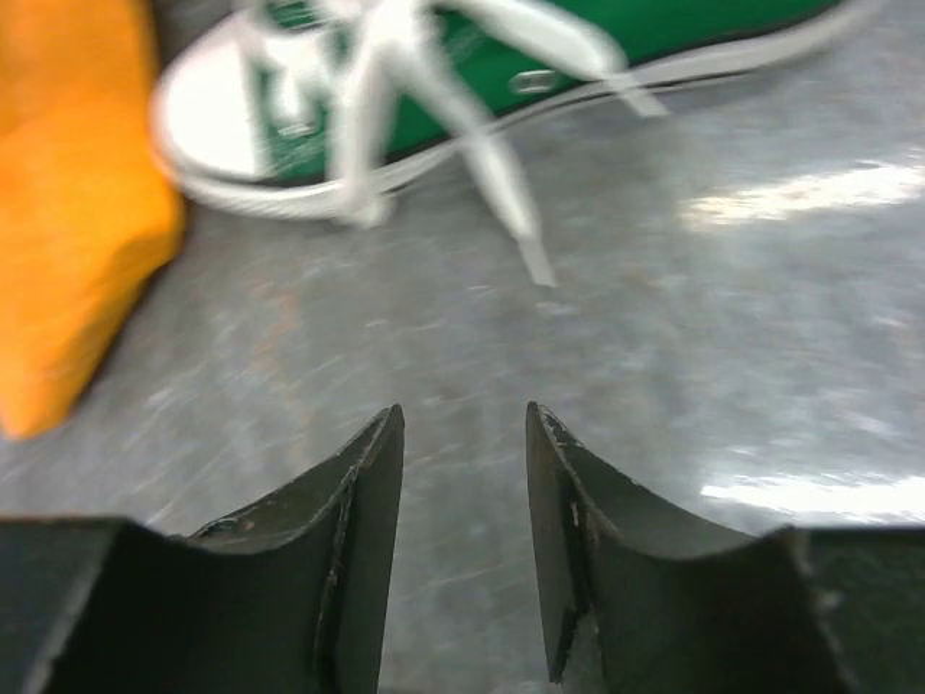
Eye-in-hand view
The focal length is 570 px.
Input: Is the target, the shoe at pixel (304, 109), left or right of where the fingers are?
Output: left
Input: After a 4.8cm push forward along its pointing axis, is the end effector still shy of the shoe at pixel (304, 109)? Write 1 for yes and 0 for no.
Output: 1
